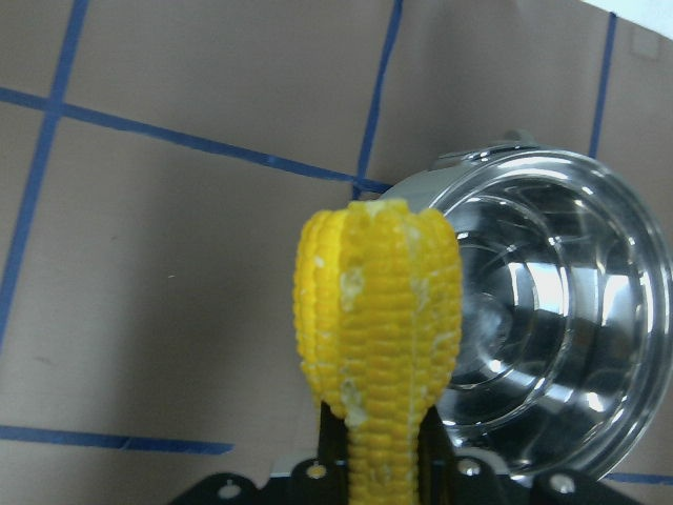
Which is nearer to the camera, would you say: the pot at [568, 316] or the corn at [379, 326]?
corn
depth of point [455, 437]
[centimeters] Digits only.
38.5
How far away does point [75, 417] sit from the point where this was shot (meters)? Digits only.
0.365
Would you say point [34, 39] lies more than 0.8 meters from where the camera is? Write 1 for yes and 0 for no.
0
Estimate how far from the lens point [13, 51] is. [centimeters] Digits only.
34.8
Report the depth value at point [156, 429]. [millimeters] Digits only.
383
